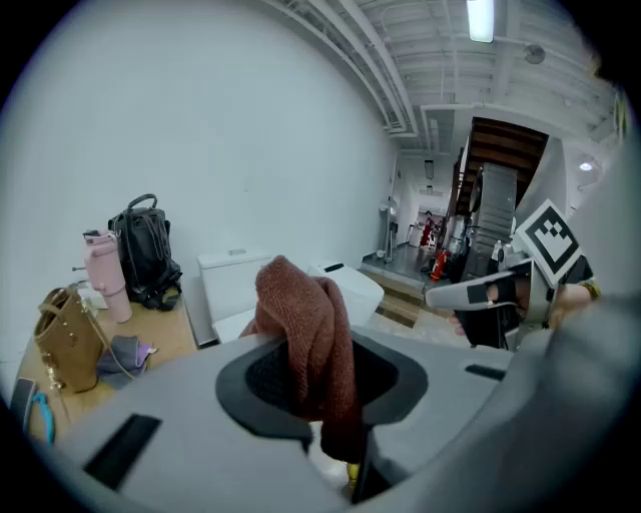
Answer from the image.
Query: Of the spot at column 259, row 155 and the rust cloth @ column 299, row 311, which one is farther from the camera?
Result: The spot at column 259, row 155.
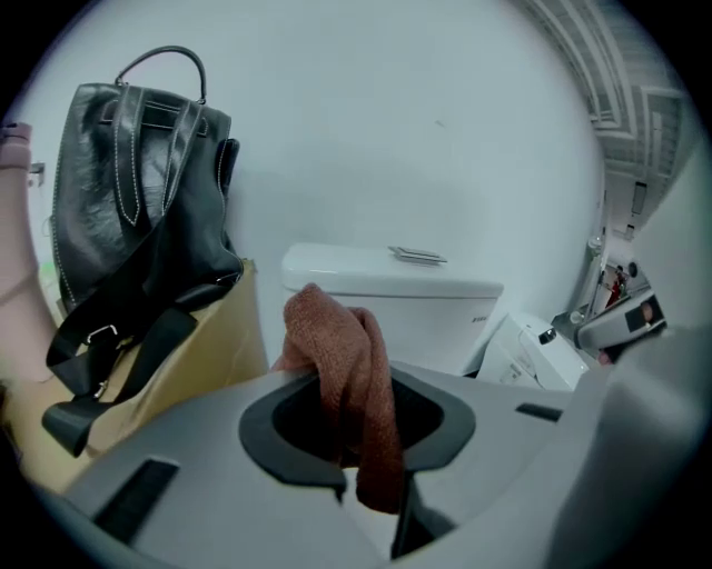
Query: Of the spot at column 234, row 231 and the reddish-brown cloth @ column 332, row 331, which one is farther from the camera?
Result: The spot at column 234, row 231.
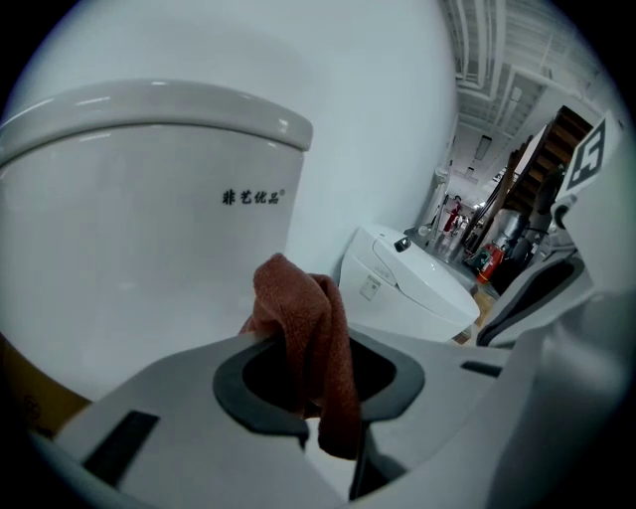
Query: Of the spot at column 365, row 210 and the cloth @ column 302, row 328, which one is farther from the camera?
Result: The spot at column 365, row 210.
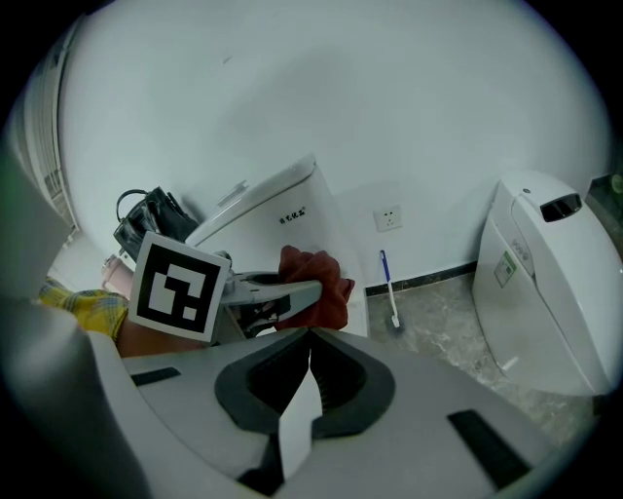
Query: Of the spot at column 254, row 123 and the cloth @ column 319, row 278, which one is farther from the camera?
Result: The spot at column 254, row 123.
